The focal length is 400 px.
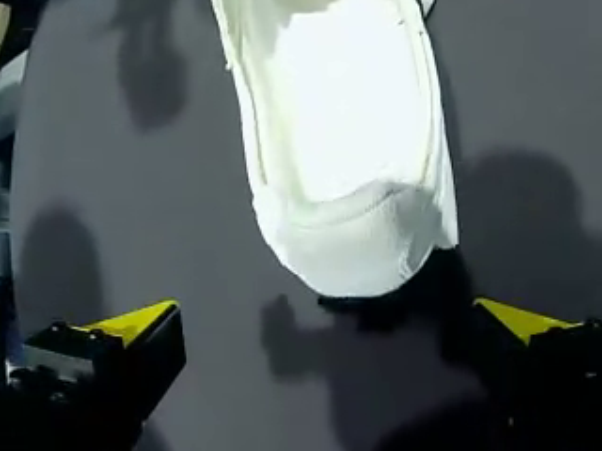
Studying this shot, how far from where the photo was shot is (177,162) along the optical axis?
0.265m

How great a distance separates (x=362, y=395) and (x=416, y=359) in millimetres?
38

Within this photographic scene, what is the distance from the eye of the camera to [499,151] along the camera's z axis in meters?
0.197

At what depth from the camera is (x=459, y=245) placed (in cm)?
20.2

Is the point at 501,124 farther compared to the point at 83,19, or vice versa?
the point at 83,19

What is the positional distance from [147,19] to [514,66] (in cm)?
28.9

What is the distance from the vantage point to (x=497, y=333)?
92 mm

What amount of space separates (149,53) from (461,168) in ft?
0.824

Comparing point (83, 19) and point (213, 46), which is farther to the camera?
point (83, 19)

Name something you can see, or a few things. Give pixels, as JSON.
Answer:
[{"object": "shoe", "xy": [328, 53]}]

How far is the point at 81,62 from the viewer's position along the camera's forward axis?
31.6cm

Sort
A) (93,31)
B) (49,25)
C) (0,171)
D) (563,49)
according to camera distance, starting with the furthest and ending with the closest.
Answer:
(0,171) > (49,25) > (93,31) > (563,49)

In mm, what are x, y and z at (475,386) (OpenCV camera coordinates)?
(93, 93, 194)

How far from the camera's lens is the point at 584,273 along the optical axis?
0.177 metres

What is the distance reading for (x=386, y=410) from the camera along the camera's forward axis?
20.9 centimetres

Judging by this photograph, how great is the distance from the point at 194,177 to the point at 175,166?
19mm

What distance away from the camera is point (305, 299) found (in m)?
0.229

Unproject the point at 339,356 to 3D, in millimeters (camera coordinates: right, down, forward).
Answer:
(21, 76, 220)
